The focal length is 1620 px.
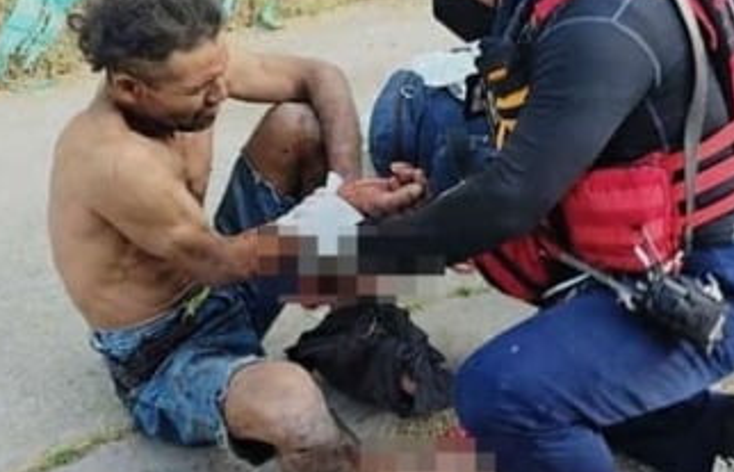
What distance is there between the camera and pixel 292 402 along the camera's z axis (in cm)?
299

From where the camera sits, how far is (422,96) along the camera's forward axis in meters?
3.66

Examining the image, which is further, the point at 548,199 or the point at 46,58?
the point at 46,58

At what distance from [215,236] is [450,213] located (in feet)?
1.60

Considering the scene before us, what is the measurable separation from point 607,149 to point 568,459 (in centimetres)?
54

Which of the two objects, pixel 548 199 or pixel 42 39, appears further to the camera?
pixel 42 39

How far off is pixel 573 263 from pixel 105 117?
89 cm

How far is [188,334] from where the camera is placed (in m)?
3.18

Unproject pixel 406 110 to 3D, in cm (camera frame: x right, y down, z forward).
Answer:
(9, -29, 367)

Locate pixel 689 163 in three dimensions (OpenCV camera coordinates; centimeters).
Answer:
(56, -13, 279)

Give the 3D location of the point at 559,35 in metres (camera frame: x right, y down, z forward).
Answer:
(0.32, -0.33, 2.63)

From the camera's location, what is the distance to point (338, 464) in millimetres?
3112

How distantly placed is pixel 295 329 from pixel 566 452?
3.12 feet

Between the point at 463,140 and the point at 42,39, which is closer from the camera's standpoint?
the point at 463,140

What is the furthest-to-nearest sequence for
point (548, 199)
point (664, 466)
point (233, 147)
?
1. point (233, 147)
2. point (664, 466)
3. point (548, 199)

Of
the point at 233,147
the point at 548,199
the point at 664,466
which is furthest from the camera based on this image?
the point at 233,147

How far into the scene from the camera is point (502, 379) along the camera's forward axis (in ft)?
9.18

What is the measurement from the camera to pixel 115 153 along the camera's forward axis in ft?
9.48

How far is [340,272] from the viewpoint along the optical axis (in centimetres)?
299

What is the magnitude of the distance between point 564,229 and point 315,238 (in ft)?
1.49

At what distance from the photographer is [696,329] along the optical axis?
2.78 m

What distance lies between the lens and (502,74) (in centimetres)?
283

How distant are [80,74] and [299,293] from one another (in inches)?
67.2
